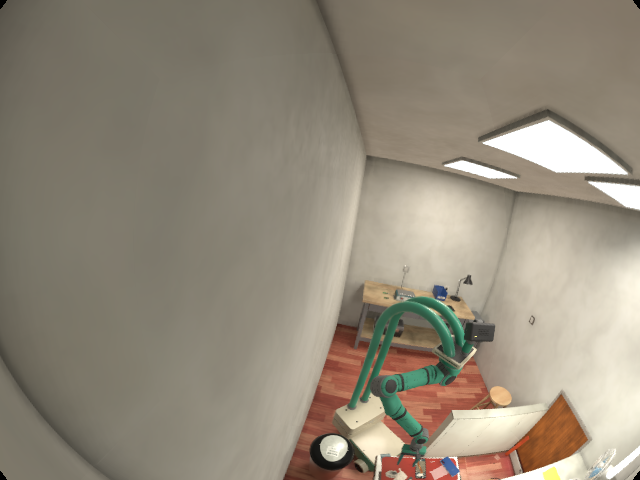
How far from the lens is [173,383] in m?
0.176

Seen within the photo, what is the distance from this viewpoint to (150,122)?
11.9 cm

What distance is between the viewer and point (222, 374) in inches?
10.91

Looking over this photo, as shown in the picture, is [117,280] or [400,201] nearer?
[117,280]

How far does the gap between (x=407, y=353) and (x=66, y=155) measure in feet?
11.716

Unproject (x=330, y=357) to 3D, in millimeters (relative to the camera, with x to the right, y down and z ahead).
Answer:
(133, 1491, 2763)

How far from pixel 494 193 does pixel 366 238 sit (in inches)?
76.30

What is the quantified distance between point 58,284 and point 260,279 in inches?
11.99

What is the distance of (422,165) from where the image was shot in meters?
2.757

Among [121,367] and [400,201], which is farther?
[400,201]

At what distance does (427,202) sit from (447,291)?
1.319m

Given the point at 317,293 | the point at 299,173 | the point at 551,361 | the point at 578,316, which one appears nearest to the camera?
the point at 299,173

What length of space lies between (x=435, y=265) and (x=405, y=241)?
56.3cm

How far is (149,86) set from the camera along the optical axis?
10.6cm

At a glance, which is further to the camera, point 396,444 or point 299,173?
point 396,444

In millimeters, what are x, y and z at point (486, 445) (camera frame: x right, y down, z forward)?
(1546, 1909, 1210)

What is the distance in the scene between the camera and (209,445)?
23.7 centimetres

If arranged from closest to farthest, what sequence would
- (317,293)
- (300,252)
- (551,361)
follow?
(300,252) → (317,293) → (551,361)

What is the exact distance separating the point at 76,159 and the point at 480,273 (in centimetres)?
375.3

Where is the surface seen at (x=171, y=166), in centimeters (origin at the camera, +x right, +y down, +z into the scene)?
(-11.4, -5.6, 15.2)

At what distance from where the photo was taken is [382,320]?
134.6 centimetres

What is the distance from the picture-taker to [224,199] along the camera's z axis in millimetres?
234

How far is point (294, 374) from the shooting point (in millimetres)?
814
